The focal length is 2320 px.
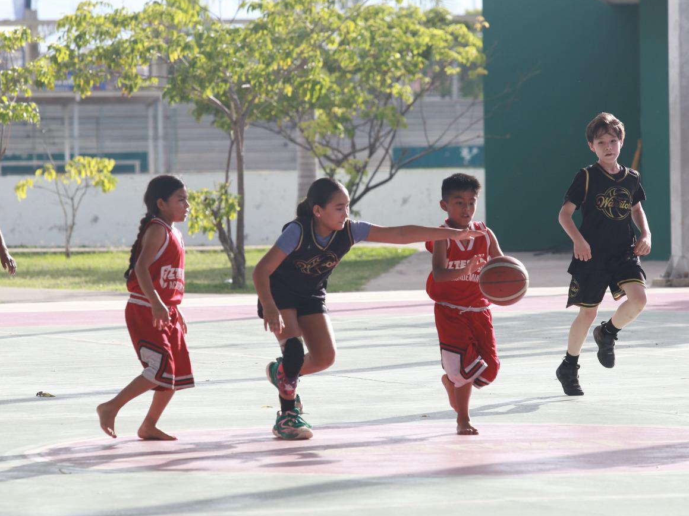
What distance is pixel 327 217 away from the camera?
1210 centimetres

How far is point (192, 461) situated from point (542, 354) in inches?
337

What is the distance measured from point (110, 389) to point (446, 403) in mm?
2523

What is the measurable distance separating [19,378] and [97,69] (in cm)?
1909

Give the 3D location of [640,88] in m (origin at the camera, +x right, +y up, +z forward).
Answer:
(5.78, 3.31, 45.47)

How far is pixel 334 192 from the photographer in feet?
39.5

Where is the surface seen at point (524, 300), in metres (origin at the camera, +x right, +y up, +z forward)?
(2.22, -0.53, 28.67)

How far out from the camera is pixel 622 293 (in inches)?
620

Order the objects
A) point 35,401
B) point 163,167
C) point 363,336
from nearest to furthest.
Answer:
point 35,401 → point 363,336 → point 163,167

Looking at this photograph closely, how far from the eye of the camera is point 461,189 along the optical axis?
12.5 metres

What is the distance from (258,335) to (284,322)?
9.73m

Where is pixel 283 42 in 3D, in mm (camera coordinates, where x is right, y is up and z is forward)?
(-930, 3309, 35653)

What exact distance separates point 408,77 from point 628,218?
32193 mm

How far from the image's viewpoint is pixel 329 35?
120ft

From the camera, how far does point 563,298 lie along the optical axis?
29.3 metres

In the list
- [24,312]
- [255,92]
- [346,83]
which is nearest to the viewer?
[24,312]

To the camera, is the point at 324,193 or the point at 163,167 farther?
the point at 163,167

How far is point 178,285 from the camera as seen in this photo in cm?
1214

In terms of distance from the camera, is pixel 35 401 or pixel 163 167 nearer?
pixel 35 401

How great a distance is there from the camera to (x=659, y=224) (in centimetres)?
4281

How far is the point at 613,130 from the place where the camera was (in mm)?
15069

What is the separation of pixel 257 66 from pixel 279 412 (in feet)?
74.7

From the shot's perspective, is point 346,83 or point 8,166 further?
point 8,166
